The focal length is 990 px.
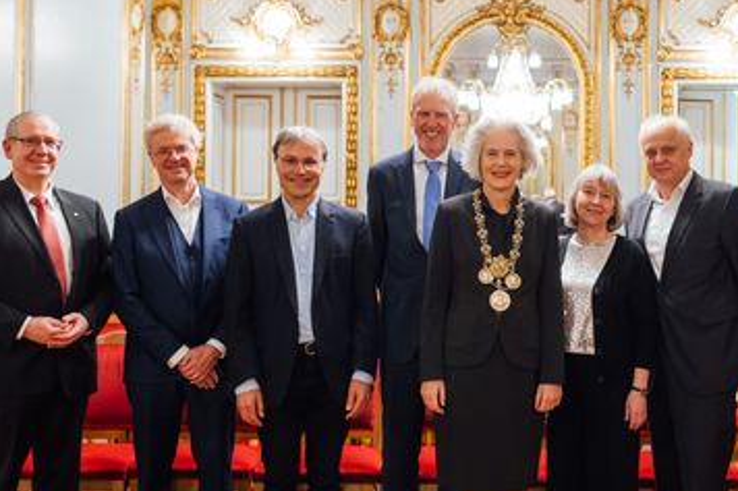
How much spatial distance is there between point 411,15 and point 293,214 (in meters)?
5.78

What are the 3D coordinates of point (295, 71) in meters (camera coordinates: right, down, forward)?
(-0.62, -1.51, 8.70)

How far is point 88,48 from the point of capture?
7.85 metres

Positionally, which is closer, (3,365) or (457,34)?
(3,365)

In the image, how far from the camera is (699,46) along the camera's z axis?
8.30m

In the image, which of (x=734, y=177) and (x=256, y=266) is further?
(x=734, y=177)

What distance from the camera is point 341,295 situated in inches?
122

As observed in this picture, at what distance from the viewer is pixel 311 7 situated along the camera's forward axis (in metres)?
8.69

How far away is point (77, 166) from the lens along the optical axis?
771cm

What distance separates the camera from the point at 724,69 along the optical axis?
8.25 metres

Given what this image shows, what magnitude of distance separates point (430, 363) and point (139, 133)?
656cm

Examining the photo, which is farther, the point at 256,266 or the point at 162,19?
the point at 162,19

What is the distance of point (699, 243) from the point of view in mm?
2797

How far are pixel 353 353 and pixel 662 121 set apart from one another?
1.19m

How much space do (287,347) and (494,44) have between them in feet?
20.3

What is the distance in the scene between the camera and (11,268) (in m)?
3.06

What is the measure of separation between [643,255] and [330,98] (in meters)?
6.32

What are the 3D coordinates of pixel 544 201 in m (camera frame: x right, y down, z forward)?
(0.52, -0.13, 2.91)

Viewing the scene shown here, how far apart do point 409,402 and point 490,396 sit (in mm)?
455

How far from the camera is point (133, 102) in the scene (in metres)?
8.66

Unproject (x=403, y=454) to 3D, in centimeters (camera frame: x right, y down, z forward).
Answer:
(11, 66, 312)
